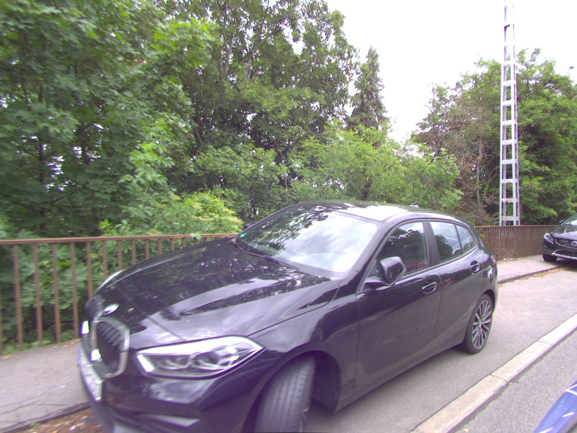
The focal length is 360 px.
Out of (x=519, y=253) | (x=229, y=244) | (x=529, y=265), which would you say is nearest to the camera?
(x=229, y=244)

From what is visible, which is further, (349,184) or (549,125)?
(549,125)

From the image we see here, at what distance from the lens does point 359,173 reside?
11.8 meters

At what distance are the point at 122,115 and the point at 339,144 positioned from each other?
5.89 m

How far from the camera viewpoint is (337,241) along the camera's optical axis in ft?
13.5

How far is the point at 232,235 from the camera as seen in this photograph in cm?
344

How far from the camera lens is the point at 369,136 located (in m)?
11.0

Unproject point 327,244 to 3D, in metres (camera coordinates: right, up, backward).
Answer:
(0.47, -0.32, -4.23)

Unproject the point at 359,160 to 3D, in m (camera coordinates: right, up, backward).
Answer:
(1.96, 1.48, -9.85)

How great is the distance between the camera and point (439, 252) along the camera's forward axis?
3877 millimetres

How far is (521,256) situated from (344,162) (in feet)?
19.5

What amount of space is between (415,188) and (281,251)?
30.2ft

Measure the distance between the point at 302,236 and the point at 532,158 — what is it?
17.7 m

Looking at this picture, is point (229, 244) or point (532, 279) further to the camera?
point (532, 279)

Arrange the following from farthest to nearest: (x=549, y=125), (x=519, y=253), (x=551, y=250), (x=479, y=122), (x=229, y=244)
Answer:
1. (x=549, y=125)
2. (x=479, y=122)
3. (x=519, y=253)
4. (x=551, y=250)
5. (x=229, y=244)

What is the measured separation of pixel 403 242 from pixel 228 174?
8672 mm

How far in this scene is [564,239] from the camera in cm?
939

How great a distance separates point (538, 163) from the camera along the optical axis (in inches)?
612

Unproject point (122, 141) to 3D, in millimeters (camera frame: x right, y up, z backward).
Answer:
(-2326, 1005, -5015)

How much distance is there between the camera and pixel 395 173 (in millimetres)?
10840

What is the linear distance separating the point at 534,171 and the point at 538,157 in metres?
1.35

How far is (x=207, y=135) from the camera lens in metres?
13.6
